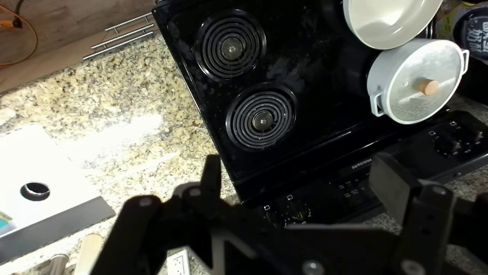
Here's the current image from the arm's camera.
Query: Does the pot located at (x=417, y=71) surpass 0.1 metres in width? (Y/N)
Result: Y
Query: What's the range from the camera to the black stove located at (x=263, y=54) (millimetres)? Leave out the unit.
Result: 746
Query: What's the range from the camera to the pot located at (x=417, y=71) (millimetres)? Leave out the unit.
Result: 787
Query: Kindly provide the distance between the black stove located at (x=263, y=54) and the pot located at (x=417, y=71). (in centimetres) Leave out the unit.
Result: 43.8
